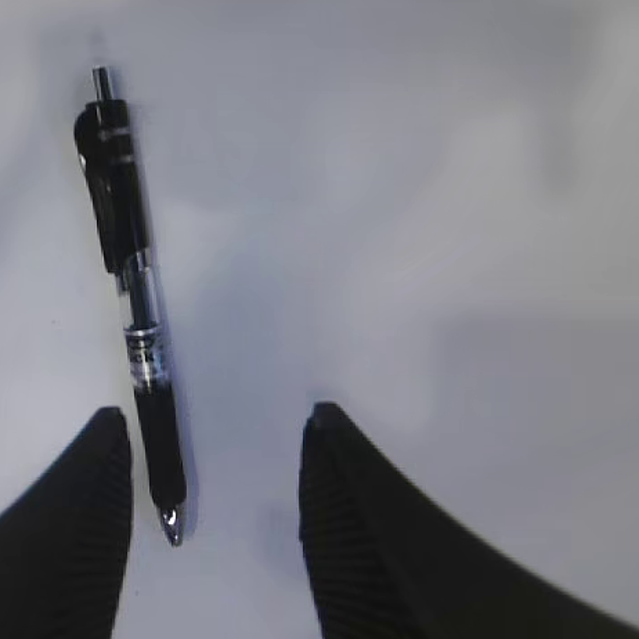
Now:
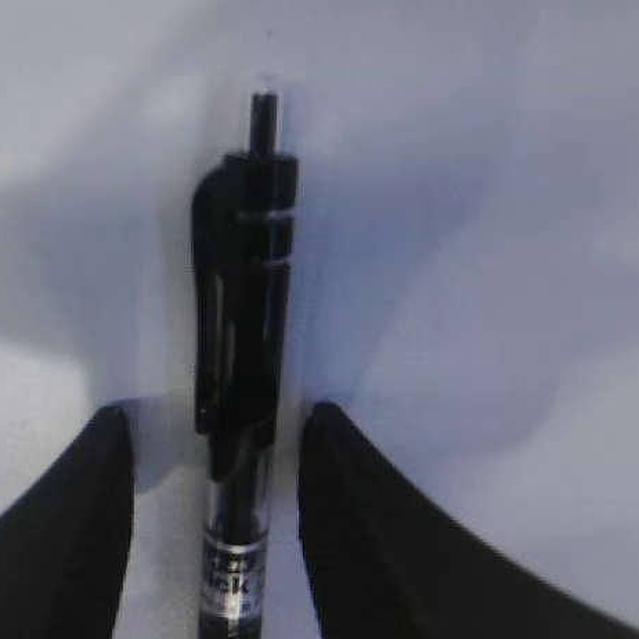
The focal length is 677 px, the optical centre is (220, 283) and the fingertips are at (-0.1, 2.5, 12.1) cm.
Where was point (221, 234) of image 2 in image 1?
[93, 150]
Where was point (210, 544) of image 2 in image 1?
[127, 335]
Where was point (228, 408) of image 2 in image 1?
[117, 246]
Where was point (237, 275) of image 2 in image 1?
[105, 170]
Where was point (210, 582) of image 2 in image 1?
[132, 361]
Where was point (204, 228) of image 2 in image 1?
[82, 148]
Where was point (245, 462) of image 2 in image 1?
[133, 278]
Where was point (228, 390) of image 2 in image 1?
[116, 237]
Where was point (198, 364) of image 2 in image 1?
[97, 229]
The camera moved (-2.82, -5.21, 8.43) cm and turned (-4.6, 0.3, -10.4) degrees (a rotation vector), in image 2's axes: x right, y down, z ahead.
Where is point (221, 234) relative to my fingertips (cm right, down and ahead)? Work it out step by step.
Same point in image 1: (93, 150)
Lens distortion: small
Corrected for the turn = (93, 150) rotated by (4.6, -0.3, 10.4) degrees = (118, 71)
Parallax in y = 71 - 234 = -163 px
Pixels from centre = 71 - 283 = -212 px
Depth = (focal length * move down - pixels from centre * move ahead) / parallax = (677 * (-5.21) - (-212) * 8.43) / (-163) = (-3527.17 - (-1787.16)) / (-163) = -1740.01 / (-163) = 10.7 cm
Right of the camera = (x - centre x) * depth / focal length = (221 - 220) * 10.7 / 677 = 0.0 cm
Down from the camera = (y - centre y) * depth / focal length = (234 - 283) * 10.7 / 677 = -0.8 cm
Offset = (right, down, depth) - fingertips = (0.0, -0.8, 10.7) - (-0.1, 2.5, 12.1) = (0.1, -3.3, -1.4) cm
Between the fingers? no
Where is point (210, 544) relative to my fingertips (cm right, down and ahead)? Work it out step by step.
Same point in image 1: (127, 335)
Lens distortion: small
Corrected for the turn = (127, 335) rotated by (4.6, -0.3, 10.4) degrees = (121, 263)
Parallax in y = 263 - 544 = -281 px
Pixels from centre = 263 - 283 = -20 px
Depth = (focal length * move down - pixels from centre * move ahead) / parallax = (677 * (-5.21) - (-20) * 8.43) / (-281) = (-3527.17 - (-168.6)) / (-281) = -3358.57 / (-281) = 12.0 cm
Right of the camera = (x - centre x) * depth / focal length = (210 - 220) * 12.0 / 677 = -0.2 cm
Down from the camera = (y - centre y) * depth / focal length = (544 - 283) * 12.0 / 677 = 4.6 cm
Offset = (right, down, depth) - fingertips = (-0.2, 4.6, 12.0) - (-0.1, 2.5, 12.1) = (-0.1, 2.1, -0.1) cm
Between the fingers? no
